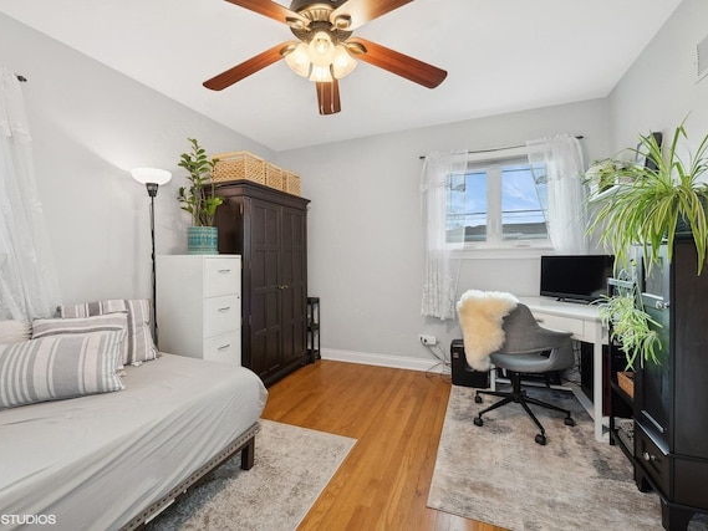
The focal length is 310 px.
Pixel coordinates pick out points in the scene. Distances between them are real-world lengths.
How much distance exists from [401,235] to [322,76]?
2.02 meters

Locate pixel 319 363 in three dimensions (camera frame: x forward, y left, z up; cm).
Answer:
(359, 41, -115)

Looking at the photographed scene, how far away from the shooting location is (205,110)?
9.42 feet

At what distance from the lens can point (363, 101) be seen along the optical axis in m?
2.73

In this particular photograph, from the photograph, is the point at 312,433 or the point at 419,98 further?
the point at 419,98

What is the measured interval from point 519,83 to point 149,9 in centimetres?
263

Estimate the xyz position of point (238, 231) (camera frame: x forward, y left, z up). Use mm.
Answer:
(2698, 1025, 299)

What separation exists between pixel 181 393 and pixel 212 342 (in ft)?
3.04

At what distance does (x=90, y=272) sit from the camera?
82.9 inches

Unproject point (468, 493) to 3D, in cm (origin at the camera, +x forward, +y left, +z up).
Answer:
(156, -58, -116)

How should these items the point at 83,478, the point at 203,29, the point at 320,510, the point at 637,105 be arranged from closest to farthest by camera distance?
1. the point at 83,478
2. the point at 320,510
3. the point at 203,29
4. the point at 637,105

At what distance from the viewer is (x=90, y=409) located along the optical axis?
1.26m

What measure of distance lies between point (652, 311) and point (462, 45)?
1.91 m

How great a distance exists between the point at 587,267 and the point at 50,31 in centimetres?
410

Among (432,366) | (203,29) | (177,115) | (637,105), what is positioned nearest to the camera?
(203,29)

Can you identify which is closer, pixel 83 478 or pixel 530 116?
pixel 83 478

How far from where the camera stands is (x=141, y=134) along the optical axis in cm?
243

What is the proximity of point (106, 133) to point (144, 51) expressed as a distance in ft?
2.09

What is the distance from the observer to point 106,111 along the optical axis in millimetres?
2204

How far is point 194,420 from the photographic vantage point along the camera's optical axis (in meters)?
1.39

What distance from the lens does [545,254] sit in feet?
9.59

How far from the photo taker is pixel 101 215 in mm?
2169

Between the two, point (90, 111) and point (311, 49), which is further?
point (90, 111)
